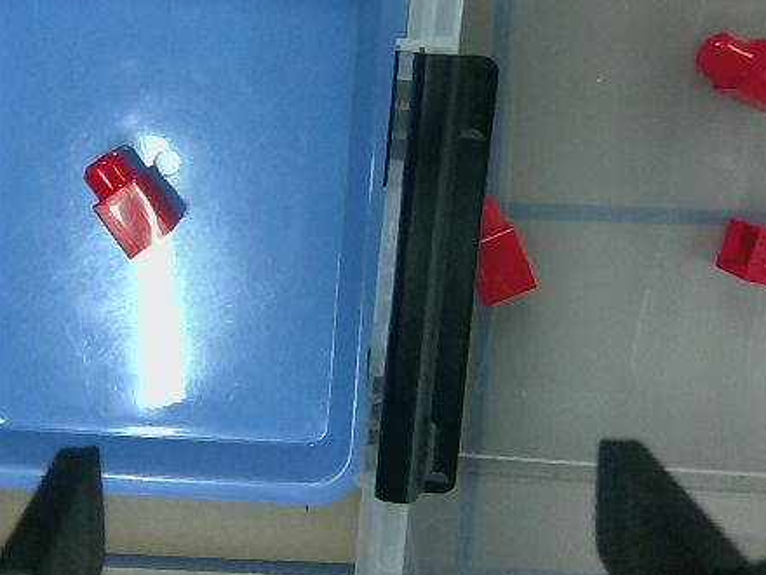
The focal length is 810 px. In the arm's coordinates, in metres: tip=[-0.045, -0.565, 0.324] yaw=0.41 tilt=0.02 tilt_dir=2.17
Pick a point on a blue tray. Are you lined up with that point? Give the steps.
Blue tray: pixel (225, 49)
Going straight down, the gripper lands at: (309, 217)
Gap right in the image ~ -0.047 m
Gap up in the image ~ 0.100 m
Image right, in the arm's axes = (cos(yaw), sin(yaw)) = (cos(0.41), sin(0.41)) = (0.917, 0.399)
Image up, in the arm's axes = (-sin(yaw), cos(yaw)) = (-0.399, 0.917)
Move = gap right * image right + gap up * image up = -0.047 * (0.917, 0.399) + 0.100 * (-0.399, 0.917) = (-0.083, 0.073) m
Target = tip + move = (-0.045, -0.565) + (-0.083, 0.073) = (-0.128, -0.492) m
Length of the move = sqrt((-0.083)**2 + 0.073**2) = 0.111 m
Lined up (within 0.02 m)? 0.111 >= 0.02, so no
